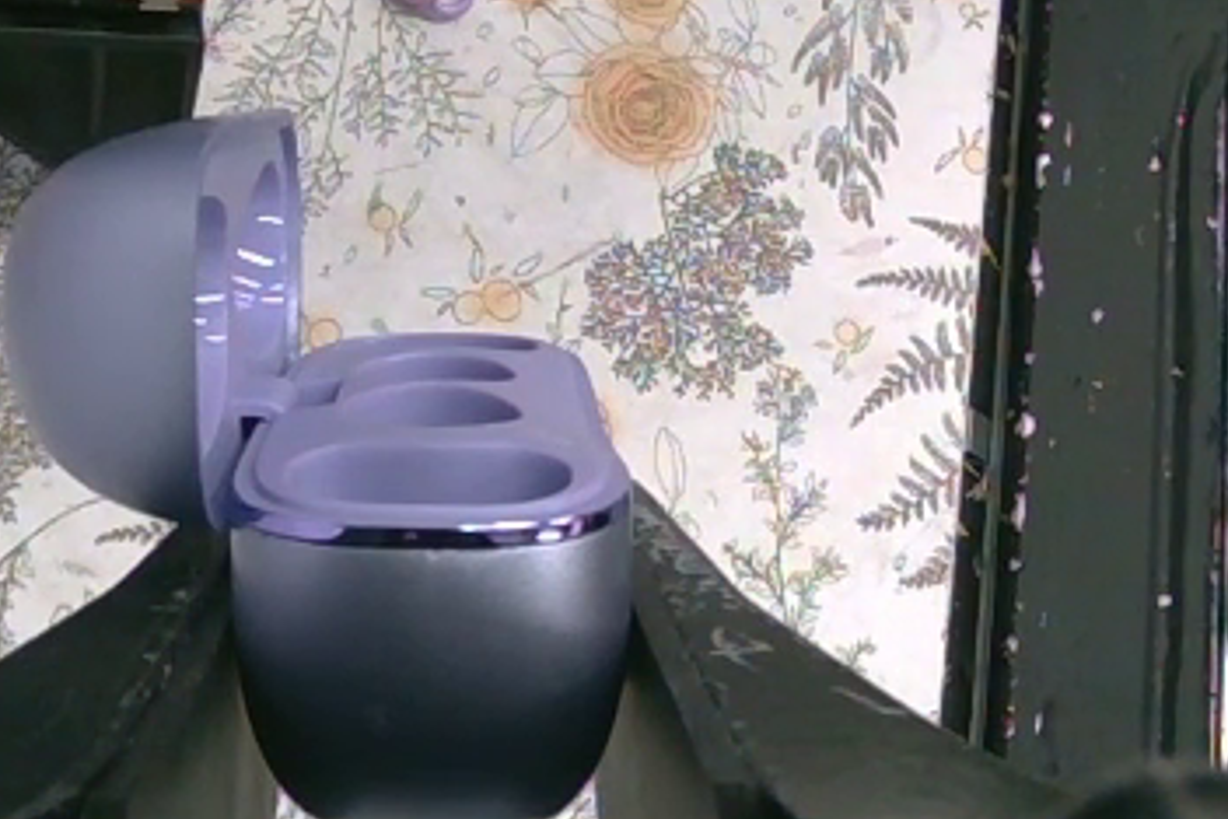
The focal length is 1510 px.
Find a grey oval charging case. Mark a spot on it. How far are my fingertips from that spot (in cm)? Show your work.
Where the fingertips would meet: at (436, 510), depth ≈ 14.9 cm
Grey oval charging case: at (404, 470), depth ≈ 10.2 cm
Forward = object depth − fingertip depth = 10.2 − 14.9 = -4.7 cm
Right of the fingertips ≈ -0.1 cm
Down from the fingertips ≈ -0.9 cm
Total distance = √(forward² + right² + down²) = √((-4.7)² + (-0.1)² + (-0.9)²) = 4.8 cm
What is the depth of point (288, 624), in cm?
9.6
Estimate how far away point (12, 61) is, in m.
0.355
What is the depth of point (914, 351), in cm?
44.3
